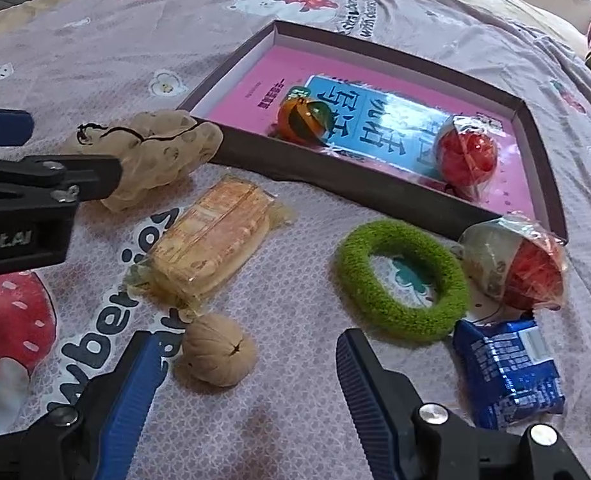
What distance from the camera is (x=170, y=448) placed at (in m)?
0.14

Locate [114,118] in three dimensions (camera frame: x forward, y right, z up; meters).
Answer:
(0.277, -0.142, 0.098)

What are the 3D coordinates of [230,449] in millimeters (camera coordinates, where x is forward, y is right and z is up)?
(144, -25, -86)

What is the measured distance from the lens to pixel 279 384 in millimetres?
167

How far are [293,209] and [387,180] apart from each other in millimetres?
64

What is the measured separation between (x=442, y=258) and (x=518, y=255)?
0.05 meters

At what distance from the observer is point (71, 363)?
0.15 m

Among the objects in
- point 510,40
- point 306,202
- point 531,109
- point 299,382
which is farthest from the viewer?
point 510,40

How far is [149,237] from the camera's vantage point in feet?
0.71

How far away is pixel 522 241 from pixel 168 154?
0.20 m

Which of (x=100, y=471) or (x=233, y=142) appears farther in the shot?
(x=233, y=142)

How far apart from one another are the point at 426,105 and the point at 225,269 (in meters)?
0.29

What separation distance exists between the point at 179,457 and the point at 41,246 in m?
0.10

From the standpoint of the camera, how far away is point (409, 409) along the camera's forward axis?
8.3 cm

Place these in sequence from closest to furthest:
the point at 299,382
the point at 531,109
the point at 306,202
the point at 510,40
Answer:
the point at 299,382 < the point at 306,202 < the point at 531,109 < the point at 510,40

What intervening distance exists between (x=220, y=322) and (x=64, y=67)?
0.34 metres

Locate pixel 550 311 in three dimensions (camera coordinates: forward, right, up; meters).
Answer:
(0.229, 0.179, -0.049)

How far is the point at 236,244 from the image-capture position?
0.20 m

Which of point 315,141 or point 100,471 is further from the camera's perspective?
point 315,141

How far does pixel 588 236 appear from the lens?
28.6cm

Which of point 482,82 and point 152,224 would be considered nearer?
point 152,224

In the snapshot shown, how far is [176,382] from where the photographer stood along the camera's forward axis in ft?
0.53

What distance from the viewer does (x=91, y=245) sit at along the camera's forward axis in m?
0.21
